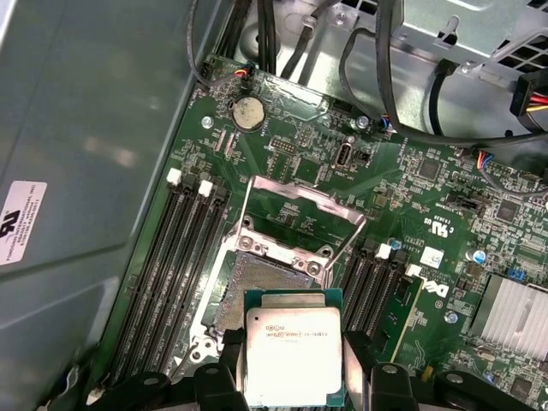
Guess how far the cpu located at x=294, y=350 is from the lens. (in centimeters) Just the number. 14.3
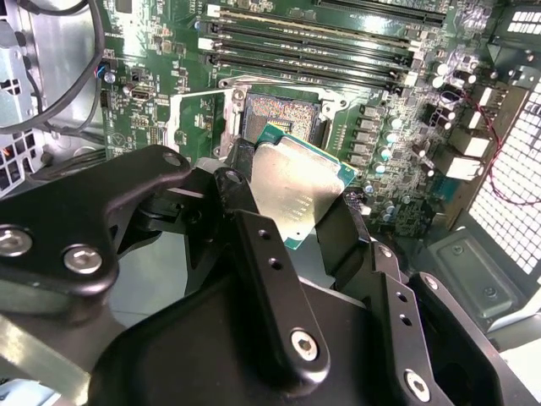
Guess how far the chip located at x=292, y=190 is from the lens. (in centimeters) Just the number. 14.2
